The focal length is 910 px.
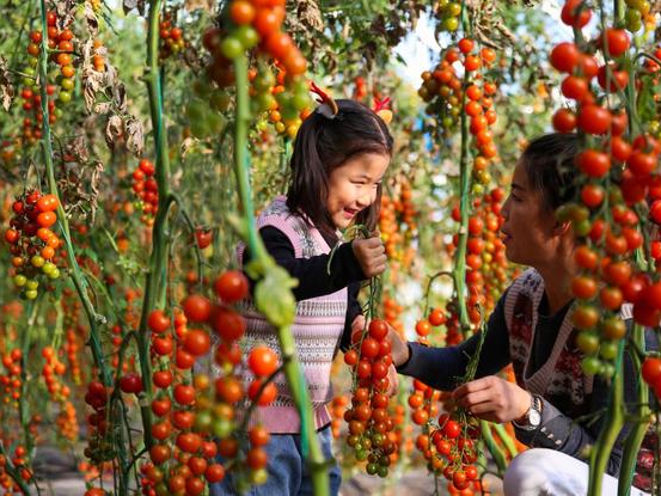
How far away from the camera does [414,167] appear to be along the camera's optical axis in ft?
9.16

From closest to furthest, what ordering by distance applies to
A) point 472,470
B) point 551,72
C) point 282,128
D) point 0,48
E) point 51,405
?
point 472,470
point 282,128
point 0,48
point 551,72
point 51,405

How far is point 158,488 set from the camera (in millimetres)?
1045

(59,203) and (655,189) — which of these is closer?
(655,189)

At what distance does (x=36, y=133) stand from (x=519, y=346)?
1.38 m

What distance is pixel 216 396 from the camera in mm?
849

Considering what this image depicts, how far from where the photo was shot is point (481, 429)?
5.98 feet

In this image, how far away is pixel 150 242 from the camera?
3.62 metres

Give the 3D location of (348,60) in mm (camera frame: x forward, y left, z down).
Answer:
(2687, -53, -555)

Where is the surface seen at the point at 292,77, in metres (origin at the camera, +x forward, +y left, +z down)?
(0.86, 0.04, -0.16)

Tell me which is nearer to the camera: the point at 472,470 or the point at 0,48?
the point at 472,470

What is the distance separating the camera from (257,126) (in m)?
2.05

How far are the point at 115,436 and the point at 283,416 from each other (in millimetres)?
537

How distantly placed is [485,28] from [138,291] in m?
1.89

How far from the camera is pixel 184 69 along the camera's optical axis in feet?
9.98

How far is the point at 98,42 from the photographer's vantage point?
1.70m

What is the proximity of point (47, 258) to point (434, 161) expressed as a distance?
1949 mm

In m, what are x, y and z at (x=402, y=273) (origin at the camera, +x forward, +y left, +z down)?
(4.01, -0.32, 0.11)

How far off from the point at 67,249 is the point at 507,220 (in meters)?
0.81

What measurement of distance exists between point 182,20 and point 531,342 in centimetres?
137

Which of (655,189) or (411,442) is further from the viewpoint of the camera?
(411,442)

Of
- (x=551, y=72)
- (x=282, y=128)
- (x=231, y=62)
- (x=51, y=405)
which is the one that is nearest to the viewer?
(x=231, y=62)

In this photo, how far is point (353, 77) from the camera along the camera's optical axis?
2.94 m
